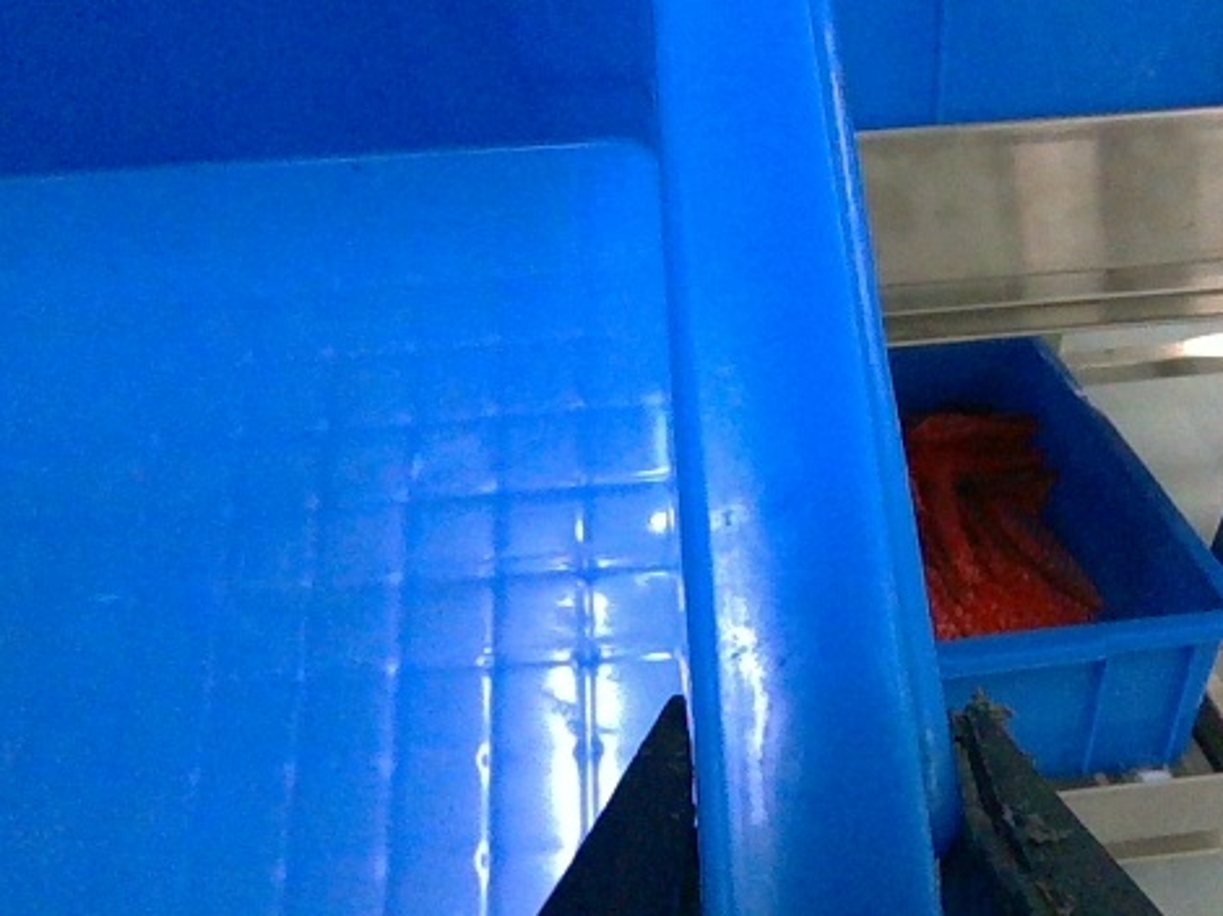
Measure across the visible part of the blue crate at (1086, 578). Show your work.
Real size ≈ 39.6 cm
Endpoints: (1050, 352), (1118, 770)
Size in pixels = √((1118 − 1050)² + (770 − 352)²) = 423 px
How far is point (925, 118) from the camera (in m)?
0.455
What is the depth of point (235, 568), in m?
0.249
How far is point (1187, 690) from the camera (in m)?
0.825
